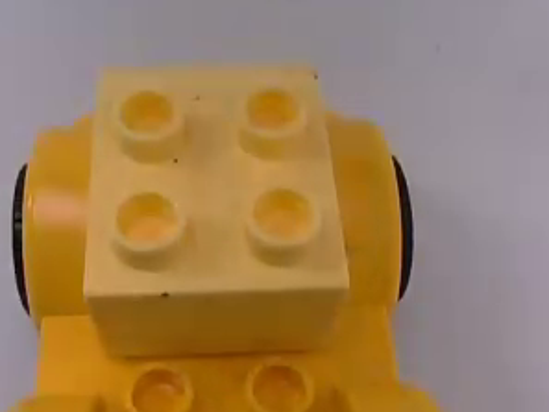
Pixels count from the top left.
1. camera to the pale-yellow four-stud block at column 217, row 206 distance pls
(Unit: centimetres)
The depth is 8.7 cm.
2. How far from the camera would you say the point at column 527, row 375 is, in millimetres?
123 mm or so.
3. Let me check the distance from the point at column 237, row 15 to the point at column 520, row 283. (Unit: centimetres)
Approximately 9.0 cm.
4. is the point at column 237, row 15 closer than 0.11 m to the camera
no
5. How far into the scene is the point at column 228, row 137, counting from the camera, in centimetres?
It's 9.2 cm away.
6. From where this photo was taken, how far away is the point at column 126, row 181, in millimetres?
88 mm.
